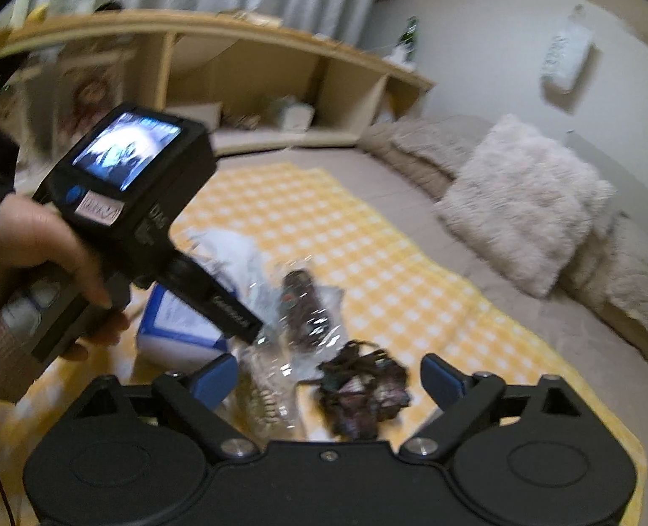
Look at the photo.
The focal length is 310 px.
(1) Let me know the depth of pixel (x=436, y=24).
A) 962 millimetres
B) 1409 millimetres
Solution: A) 962 millimetres
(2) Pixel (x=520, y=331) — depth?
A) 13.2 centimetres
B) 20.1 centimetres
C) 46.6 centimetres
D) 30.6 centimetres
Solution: C) 46.6 centimetres
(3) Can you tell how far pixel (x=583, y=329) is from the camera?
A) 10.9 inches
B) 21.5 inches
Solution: B) 21.5 inches
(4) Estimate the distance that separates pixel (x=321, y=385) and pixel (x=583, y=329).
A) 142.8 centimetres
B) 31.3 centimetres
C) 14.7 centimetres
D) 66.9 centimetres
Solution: D) 66.9 centimetres
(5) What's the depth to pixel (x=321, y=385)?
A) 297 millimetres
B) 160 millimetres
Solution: A) 297 millimetres
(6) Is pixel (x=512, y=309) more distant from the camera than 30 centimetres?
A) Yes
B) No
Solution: A) Yes
